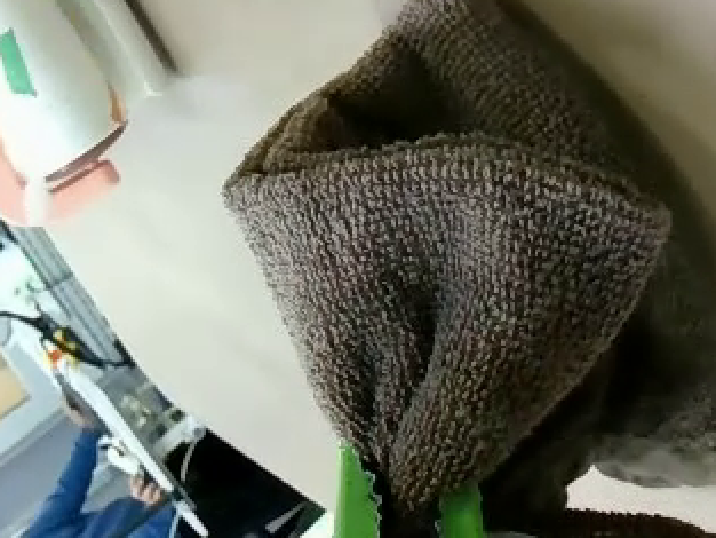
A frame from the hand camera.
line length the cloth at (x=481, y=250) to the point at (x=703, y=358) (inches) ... 2.6
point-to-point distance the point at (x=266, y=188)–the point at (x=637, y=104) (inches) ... 2.9
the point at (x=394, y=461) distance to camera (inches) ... 5.0
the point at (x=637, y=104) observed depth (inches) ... 6.0
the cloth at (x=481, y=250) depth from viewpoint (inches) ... 4.8
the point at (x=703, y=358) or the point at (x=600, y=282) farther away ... point at (x=703, y=358)
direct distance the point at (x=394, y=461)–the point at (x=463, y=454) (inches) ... 0.4
